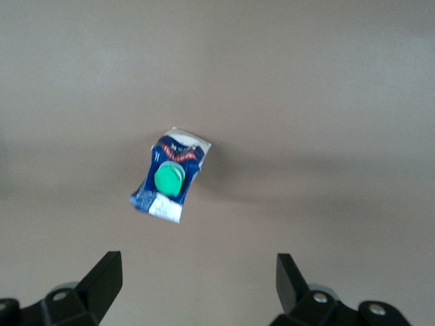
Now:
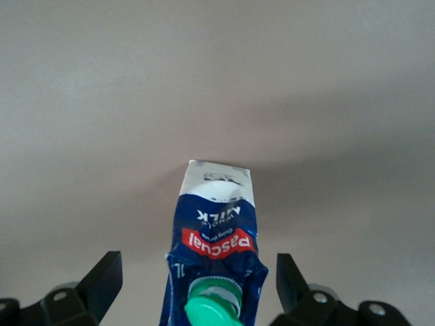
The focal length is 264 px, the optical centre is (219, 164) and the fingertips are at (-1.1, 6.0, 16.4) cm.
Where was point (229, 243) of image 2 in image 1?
[184, 156]
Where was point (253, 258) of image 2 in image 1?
[194, 163]
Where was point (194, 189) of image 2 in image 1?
[171, 136]
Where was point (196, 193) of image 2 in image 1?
[172, 137]
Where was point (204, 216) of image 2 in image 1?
[175, 147]
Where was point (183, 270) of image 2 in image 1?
[158, 158]
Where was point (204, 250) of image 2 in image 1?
[170, 156]
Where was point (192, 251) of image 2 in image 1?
[164, 152]
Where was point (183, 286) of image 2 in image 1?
[156, 166]
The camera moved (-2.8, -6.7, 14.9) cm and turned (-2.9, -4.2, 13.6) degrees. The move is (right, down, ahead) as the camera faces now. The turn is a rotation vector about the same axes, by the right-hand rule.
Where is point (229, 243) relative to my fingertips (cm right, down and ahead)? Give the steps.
In image 1: (184, 156)
Lens distortion: small
Without the rotation = (184, 156) rotated by (2.9, 4.2, -13.6) degrees = (201, 149)
Parallax in y = 149 - 243 = -94 px
Pixels from centre = 149 - 164 = -15 px
Depth = (focal length * move down - pixels from centre * move ahead) / parallax = (264 * (-6.7) - (-15) * 14.9) / (-94) = (-1768.8 - (-223.5)) / (-94) = -1545.3 / (-94) = 16.4 cm
Right of the camera = (x - centre x) * depth / focal length = (229 - 219) * 16.4 / 264 = 0.6 cm
Down from the camera = (y - centre y) * depth / focal length = (243 - 164) * 16.4 / 264 = 4.9 cm
Offset = (right, down, depth) - fingertips = (0.6, 4.9, 16.4) - (-1.1, 6.0, 16.4) = (1.7, -1.1, 0.0) cm
Between the fingers? yes
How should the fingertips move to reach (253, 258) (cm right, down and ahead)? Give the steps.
In image 1: (194, 163)
Lens distortion: small
Without the rotation = (194, 163) rotated by (2.9, 4.2, -13.6) degrees = (212, 153)
Parallax in y = 153 - 258 = -105 px
Pixels from centre = 153 - 164 = -11 px
Depth = (focal length * move down - pixels from centre * move ahead) / parallax = (264 * (-6.7) - (-11) * 14.9) / (-105) = (-1768.8 - (-163.9)) / (-105) = -1604.9 / (-105) = 15.3 cm
Right of the camera = (x - centre x) * depth / focal length = (253 - 219) * 15.3 / 264 = 2.0 cm
Down from the camera = (y - centre y) * depth / focal length = (258 - 164) * 15.3 / 264 = 5.4 cm
Offset = (right, down, depth) - fingertips = (2.0, 5.4, 15.3) - (-1.1, 6.0, 16.4) = (3.1, -0.6, -1.1) cm
Between the fingers? maybe
